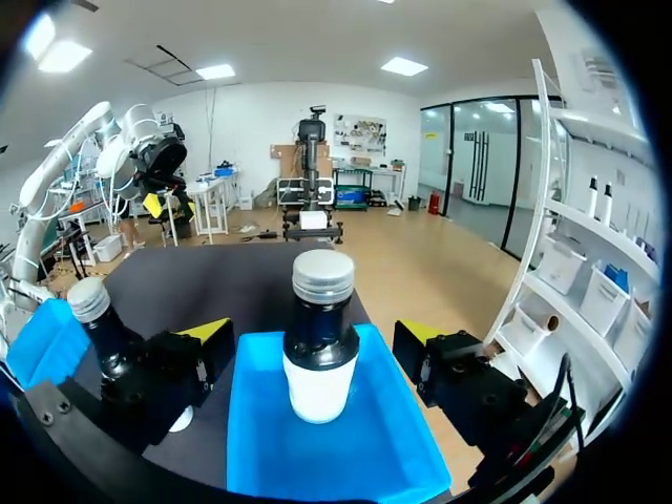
The real width of the cap at (322, 278) is roughly 37 millimeters.
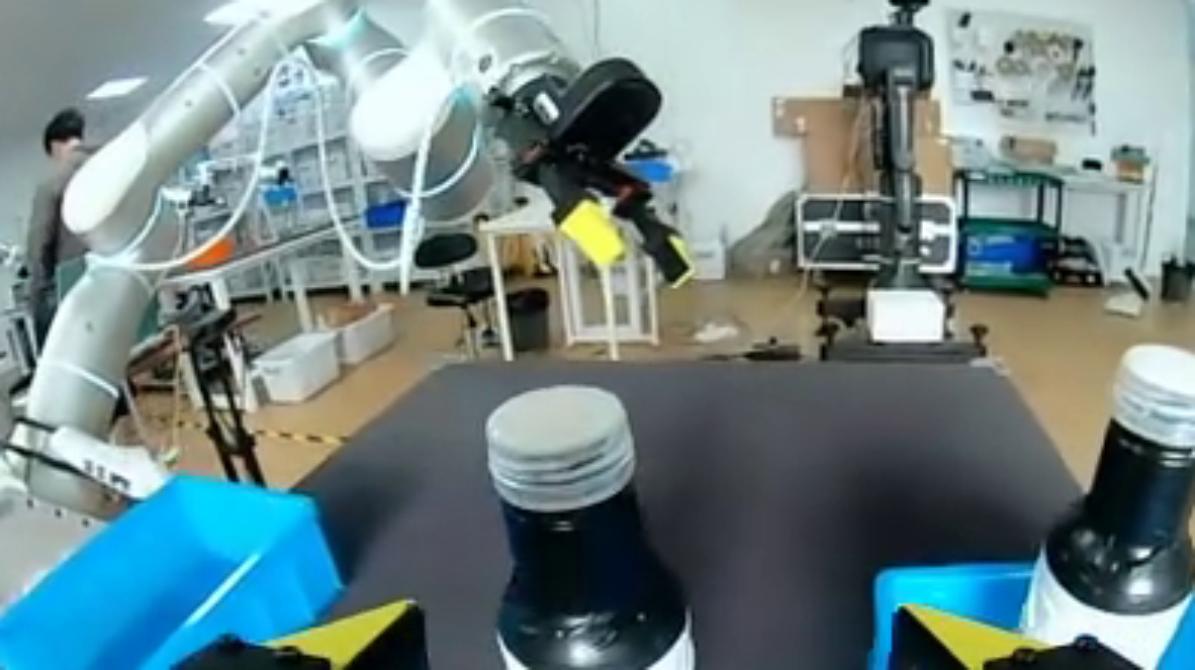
The real width of the bottle cap at (556, 441) is roughly 38 millimeters.
